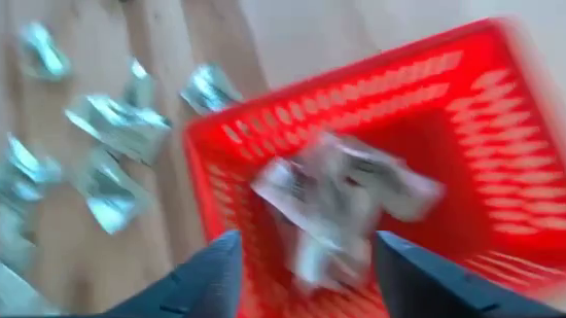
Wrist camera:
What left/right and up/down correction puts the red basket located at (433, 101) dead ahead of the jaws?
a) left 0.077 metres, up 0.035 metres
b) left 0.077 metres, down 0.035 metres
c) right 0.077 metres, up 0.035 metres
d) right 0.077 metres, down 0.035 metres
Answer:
c
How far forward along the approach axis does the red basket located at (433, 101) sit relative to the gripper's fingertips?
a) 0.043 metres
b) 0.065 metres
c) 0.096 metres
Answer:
c
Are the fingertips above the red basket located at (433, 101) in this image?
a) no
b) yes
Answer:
a
